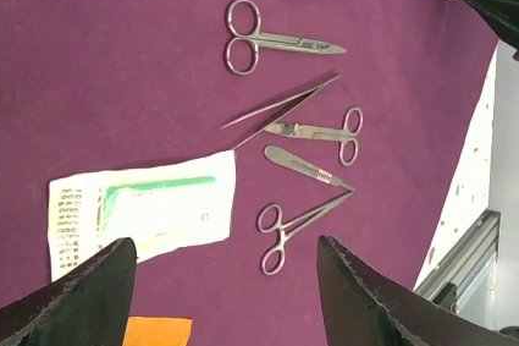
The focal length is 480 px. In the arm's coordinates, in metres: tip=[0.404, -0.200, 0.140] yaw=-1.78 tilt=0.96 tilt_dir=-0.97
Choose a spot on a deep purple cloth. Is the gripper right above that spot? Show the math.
Deep purple cloth: pixel (40, 33)
Where the gripper would land: (57, 176)
Error right in the picture ≈ -0.004 m
Error up in the picture ≈ 0.068 m
Picture right, in the arm's axes = (cos(yaw), sin(yaw)) = (cos(-1.78), sin(-1.78)) = (-0.208, -0.978)
Picture up, in the arm's axes = (-sin(yaw), cos(yaw)) = (0.978, -0.208)
Move = error right × picture right + error up × picture up = -0.004 × (-0.208, -0.978) + 0.068 × (0.978, -0.208) = (0.067, -0.010) m
Goal = tip + move = (0.404, -0.200) + (0.067, -0.010) = (0.471, -0.210) m
Length of the move = √(0.067² + (-0.010)²) = 0.068 m
Lined up (within 0.02 m)? 0.068 ≥ 0.02, so no
